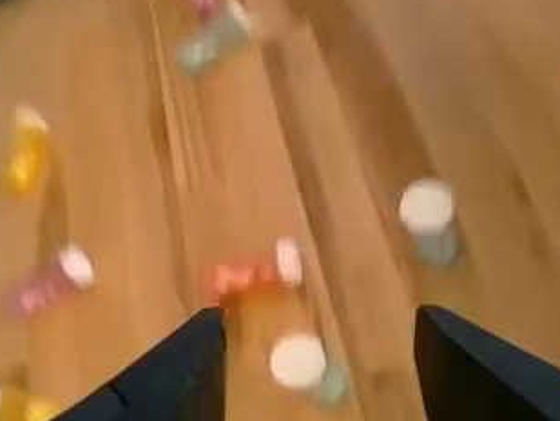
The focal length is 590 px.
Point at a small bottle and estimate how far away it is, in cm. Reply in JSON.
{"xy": [31, 127], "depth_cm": 50.0}
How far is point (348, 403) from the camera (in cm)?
32.6
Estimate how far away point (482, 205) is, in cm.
35.0
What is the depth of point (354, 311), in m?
0.35
